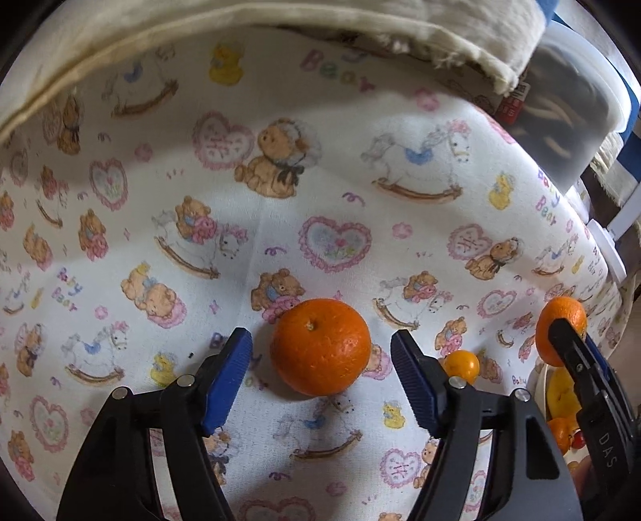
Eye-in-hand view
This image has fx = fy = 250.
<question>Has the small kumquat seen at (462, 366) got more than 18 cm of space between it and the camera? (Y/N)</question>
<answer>N</answer>
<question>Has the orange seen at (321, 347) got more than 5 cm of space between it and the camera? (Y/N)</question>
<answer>Y</answer>
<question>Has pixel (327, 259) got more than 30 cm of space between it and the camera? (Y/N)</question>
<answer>N</answer>
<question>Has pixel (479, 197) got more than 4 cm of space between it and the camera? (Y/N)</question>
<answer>Y</answer>
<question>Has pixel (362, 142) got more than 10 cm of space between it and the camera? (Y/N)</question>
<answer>N</answer>
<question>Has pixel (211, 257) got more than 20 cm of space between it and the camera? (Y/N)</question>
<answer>N</answer>
